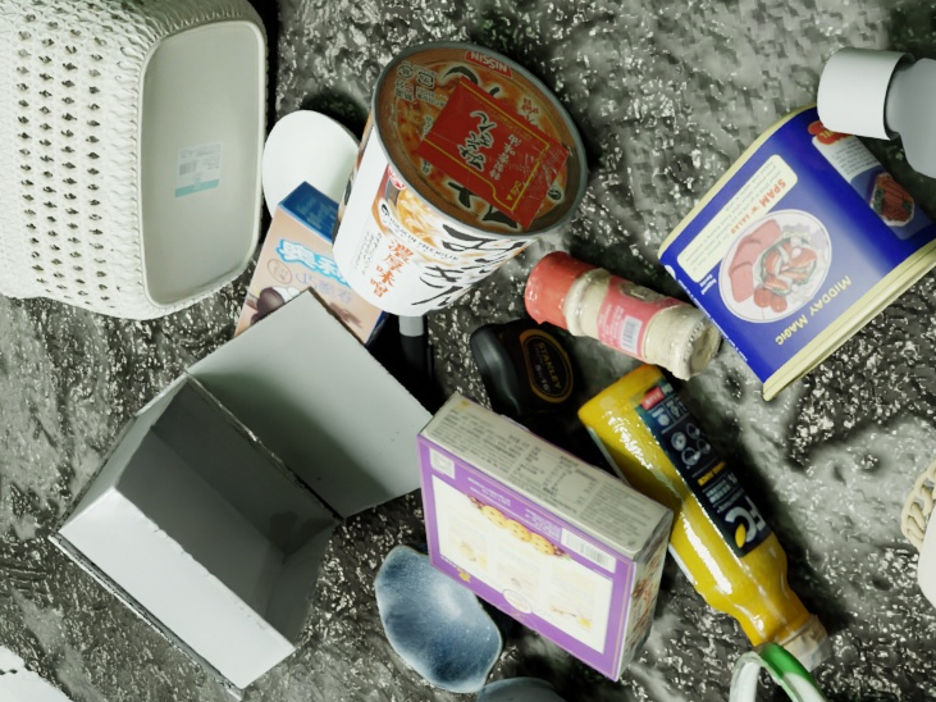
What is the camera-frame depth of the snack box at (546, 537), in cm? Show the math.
Edge pixels: (418, 458), (655, 601)
Physical size parallel to the image plane ≈ 16.1 cm
Apparent size = √((655 − 418)² + (601 − 458)²) = 277 px
Focal length ≈ 1170 px
Depth = focal length × physical size / apparent size = 1170 × 16.1 / 277 = 68.0 cm
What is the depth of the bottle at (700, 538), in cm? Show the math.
Edge pixels: (613, 382), (809, 669)
Physical size parallel to the image plane ≈ 19.3 cm
Apparent size = √((809 − 613)² + (669 − 382)²) = 348 px
Depth = focal length × physical size / apparent size = 1170 × 19.3 / 348 = 64.9 cm
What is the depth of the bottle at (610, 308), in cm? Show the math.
Edge pixels: (528, 275), (716, 352)
Physical size parallel to the image plane ≈ 11.2 cm
Apparent size = √((716 − 528)² + (352 − 275)²) = 203 px
Depth = focal length × physical size / apparent size = 1170 × 11.2 / 203 = 64.6 cm
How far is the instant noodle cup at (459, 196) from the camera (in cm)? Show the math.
Edge pixels: (435, 42), (435, 311)
Physical size parallel to the image plane ≈ 15.1 cm
Apparent size = 311 − 42 = 269 px
Depth = focal length × physical size / apparent size = 1170 × 15.1 / 269 = 65.7 cm
